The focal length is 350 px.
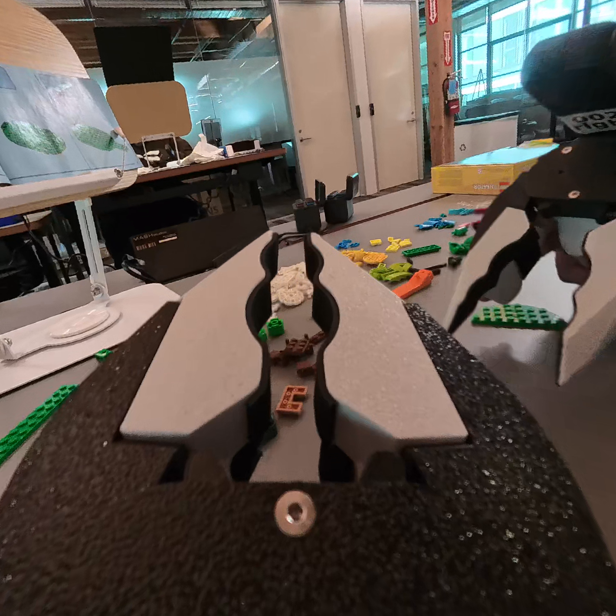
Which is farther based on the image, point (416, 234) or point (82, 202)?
point (416, 234)

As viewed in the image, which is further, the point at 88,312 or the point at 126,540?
the point at 88,312

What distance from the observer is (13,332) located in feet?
1.38

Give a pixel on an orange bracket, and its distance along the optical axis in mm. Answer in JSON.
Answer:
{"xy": [291, 399], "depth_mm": 241}

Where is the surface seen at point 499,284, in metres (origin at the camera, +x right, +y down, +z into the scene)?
(0.141, -0.020, 0.265)

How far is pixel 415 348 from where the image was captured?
0.276 ft

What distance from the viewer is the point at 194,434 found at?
6.5 centimetres

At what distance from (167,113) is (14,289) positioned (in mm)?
1088

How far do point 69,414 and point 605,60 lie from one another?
25.1cm

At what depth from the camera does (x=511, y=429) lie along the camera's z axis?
7.0 centimetres

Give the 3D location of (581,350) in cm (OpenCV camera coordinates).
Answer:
(14.3, 2.0, 19.3)

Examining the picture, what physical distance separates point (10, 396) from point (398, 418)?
36.6 centimetres

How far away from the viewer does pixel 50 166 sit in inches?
13.39

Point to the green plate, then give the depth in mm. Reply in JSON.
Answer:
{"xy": [515, 316], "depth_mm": 296}

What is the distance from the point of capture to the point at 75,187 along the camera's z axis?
35.4 cm

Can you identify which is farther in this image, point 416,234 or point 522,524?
point 416,234

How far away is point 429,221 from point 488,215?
332 mm

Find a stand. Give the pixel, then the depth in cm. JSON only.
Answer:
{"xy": [11, 192], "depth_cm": 28.5}

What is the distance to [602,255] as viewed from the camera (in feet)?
0.66

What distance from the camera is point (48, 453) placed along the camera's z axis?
0.06m
